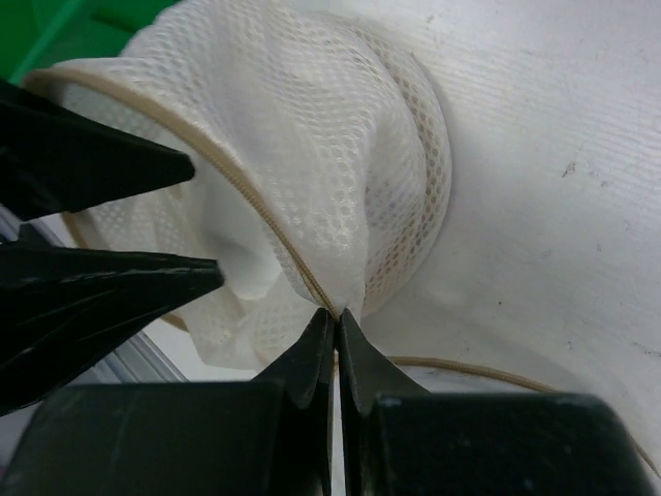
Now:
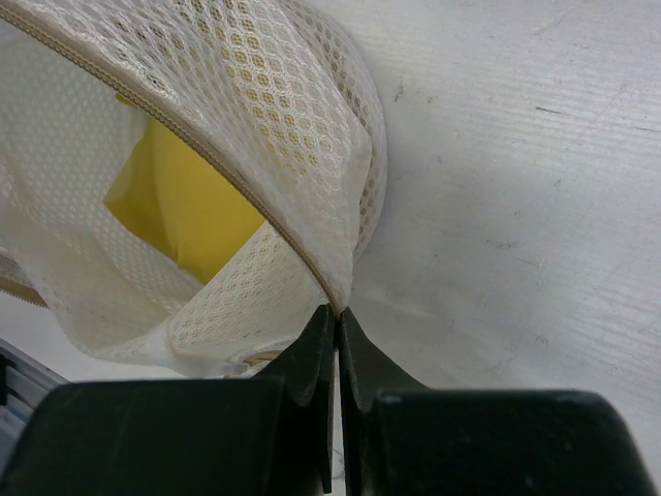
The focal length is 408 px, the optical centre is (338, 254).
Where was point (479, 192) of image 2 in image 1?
[638, 292]
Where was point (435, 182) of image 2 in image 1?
[587, 269]
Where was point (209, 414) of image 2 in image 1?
on the gripper
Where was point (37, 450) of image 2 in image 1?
on the gripper
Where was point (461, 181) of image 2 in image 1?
[618, 275]
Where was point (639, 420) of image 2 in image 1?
out of view
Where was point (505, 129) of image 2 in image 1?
out of view
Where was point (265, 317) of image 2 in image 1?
hidden
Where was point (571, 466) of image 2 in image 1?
on the gripper
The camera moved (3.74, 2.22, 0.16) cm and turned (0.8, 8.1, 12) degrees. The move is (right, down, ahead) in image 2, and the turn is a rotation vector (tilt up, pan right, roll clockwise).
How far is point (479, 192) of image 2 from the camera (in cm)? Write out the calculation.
Same point in image 1: (638, 292)
Lens distortion: small
Corrected for the turn = (638, 292) rotated by (-0.8, -8.1, -12) degrees = (559, 242)
Shift in x = 559 - 479 = 80 px
Pixels from centre = 559 - 338 = 221 px
Depth = (focal length · move right - pixels from centre · move ahead) / shift = (408 · 3.74 - 221 · 0.16) / 80 = (1525.92 - 35.36) / 80 = 1490.56 / 80 = 18.6 cm
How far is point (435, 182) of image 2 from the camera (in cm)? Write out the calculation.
Same point in image 1: (587, 269)
Lens distortion: small
Corrected for the turn = (587, 269) rotated by (-0.8, -8.1, -12) degrees = (512, 231)
Shift in x = 512 - 435 = 77 px
Pixels from centre = 512 - 338 = 174 px
Depth = (focal length · move right - pixels from centre · move ahead) / shift = (408 · 3.74 - 174 · 0.16) / 77 = (1525.92 - 27.84) / 77 = 1498.08 / 77 = 19.5 cm
